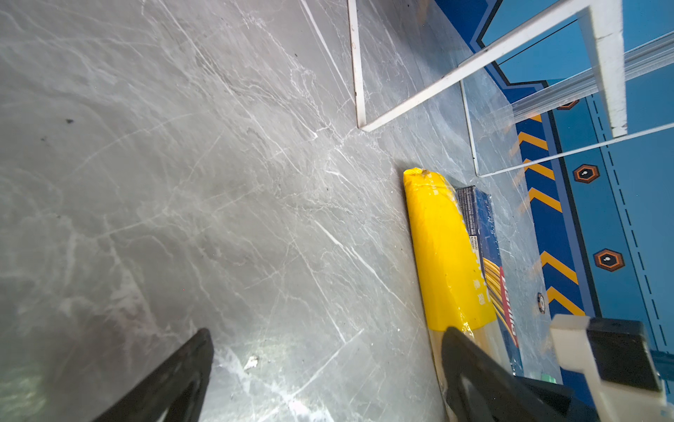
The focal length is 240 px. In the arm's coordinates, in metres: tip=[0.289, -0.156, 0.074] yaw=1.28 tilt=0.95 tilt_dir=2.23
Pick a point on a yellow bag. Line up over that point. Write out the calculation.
Yellow bag: pixel (457, 302)
Spot straight below the gripper: (260, 321)
Gap right in the picture ≈ 0.180 m
Gap up in the picture ≈ -0.001 m
Picture right, in the arm's axes = (cos(yaw), sin(yaw)) = (cos(1.28), sin(1.28)) = (0.287, 0.958)
Picture up, in the arm's axes = (-sin(yaw), cos(yaw)) = (-0.958, 0.287)
Move = gap right × picture right + gap up × picture up = 0.180 × (0.287, 0.958) + (-0.001) × (-0.958, 0.287) = (0.053, 0.172) m
Target = tip + move = (0.289, -0.156) + (0.053, 0.172) = (0.342, 0.016) m
Length of the move = √(0.053² + 0.172²) = 0.180 m
Lined up before moving (within 0.02 m)? 0.180 ≥ 0.02, so no
